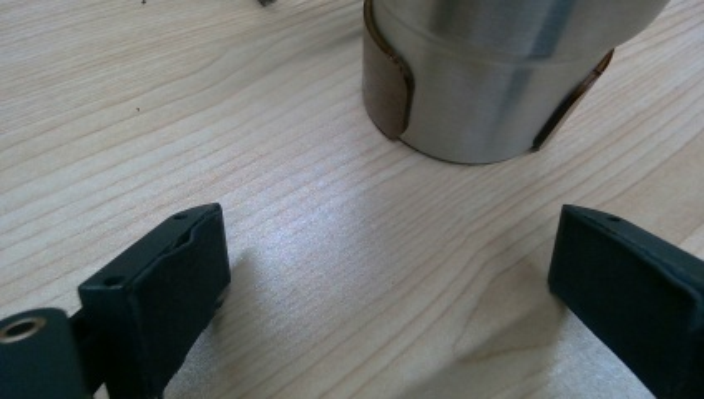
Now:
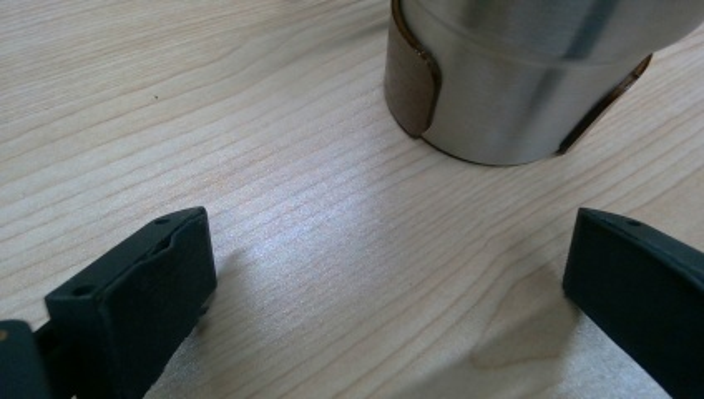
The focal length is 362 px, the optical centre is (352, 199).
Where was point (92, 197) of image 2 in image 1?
[75, 209]
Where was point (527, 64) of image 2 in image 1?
[492, 64]
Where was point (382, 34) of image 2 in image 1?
[358, 41]
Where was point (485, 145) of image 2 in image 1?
[461, 144]
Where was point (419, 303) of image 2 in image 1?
[402, 301]
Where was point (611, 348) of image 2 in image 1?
[589, 336]
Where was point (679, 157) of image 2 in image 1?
[648, 149]
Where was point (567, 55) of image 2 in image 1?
[531, 55]
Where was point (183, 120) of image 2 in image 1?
[165, 131]
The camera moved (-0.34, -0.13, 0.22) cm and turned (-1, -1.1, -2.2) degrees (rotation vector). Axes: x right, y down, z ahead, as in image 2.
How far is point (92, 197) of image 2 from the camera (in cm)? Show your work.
Same point in image 1: (75, 209)
Lens distortion: small
Without the rotation = (75, 209) rotated by (1, 1.1, 2.2) degrees = (86, 192)
Parallax in x = 86 − 92 = -6 px, too small to triangulate
Estimated depth ≈ 10.7 cm
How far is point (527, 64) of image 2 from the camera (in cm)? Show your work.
Same point in image 1: (492, 64)
Lens distortion: small
Without the rotation = (492, 64) rotated by (1, 1.1, 2.2) degrees = (506, 61)
Parallax in x = 506 − 527 = -21 px
Pixels from centre = 506 − 352 = 154 px
Depth = (focal length × move right − pixels from centre × move ahead) ÷ parallax = (362 × (-0.34) − 154 × 0.22) ÷ (-21) = (-123.08 − 33.88) ÷ (-21) = -156.96 ÷ (-21) = 7.5 cm
